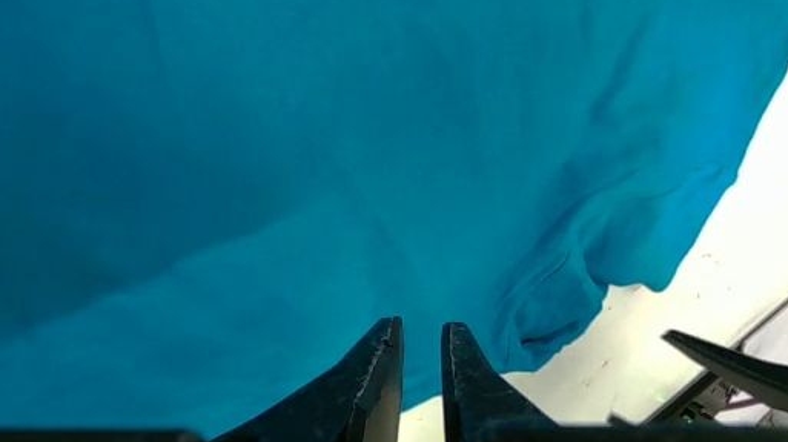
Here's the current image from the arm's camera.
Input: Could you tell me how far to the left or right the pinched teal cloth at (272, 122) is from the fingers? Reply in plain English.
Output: Looks like 4.0 cm to the left.
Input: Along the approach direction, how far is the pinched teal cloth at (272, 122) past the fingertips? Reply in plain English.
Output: The pinched teal cloth at (272, 122) is 4.8 cm ahead.
